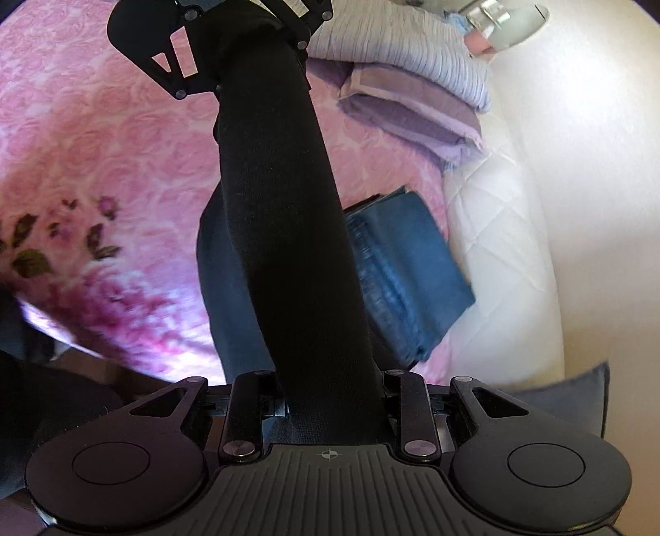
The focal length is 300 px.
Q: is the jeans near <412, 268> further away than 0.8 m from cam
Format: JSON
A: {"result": false}
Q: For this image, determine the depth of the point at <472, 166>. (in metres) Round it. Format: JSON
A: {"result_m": 0.85}
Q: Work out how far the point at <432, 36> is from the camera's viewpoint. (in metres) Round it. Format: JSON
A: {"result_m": 0.66}
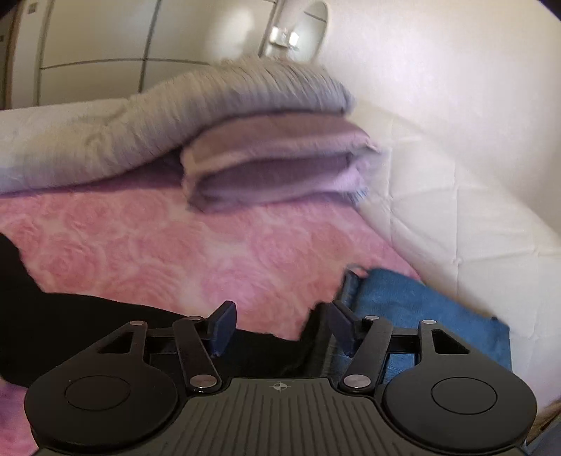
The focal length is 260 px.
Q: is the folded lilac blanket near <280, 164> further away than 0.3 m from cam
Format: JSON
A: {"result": true}
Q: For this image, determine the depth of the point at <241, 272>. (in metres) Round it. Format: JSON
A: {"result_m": 0.42}
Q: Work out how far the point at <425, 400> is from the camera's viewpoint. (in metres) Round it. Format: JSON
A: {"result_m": 0.04}
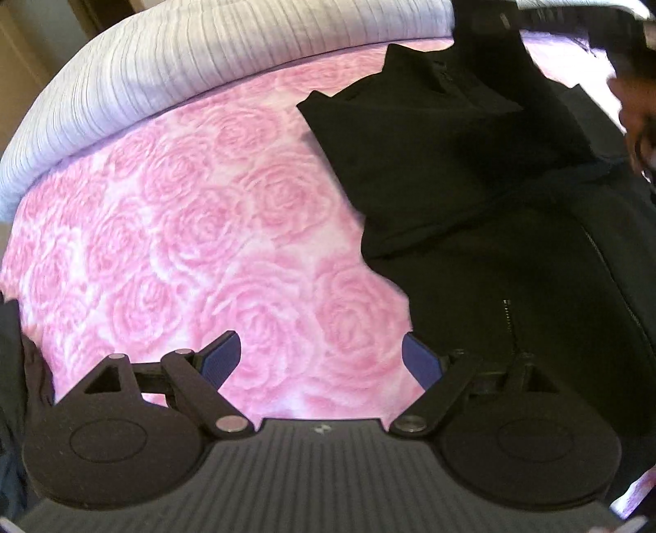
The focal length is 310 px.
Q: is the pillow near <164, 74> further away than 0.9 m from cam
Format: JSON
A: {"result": false}
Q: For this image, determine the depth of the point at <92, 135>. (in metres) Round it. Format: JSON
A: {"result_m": 0.40}
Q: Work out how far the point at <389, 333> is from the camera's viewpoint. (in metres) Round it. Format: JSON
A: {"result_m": 0.25}
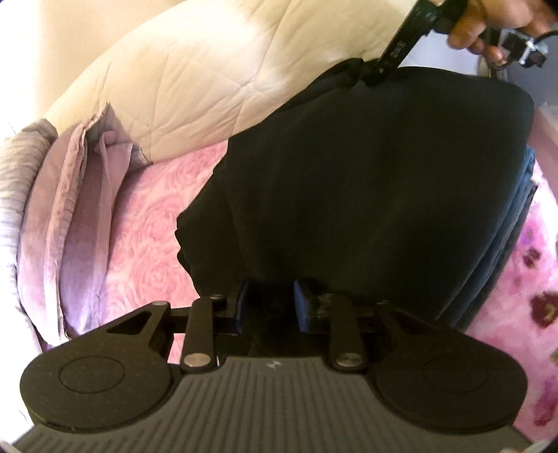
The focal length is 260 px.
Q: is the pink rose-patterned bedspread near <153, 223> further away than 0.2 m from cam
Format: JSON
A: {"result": true}
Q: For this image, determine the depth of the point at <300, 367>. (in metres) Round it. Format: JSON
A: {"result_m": 0.06}
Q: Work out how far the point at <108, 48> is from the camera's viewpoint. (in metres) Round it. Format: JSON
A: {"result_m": 0.34}
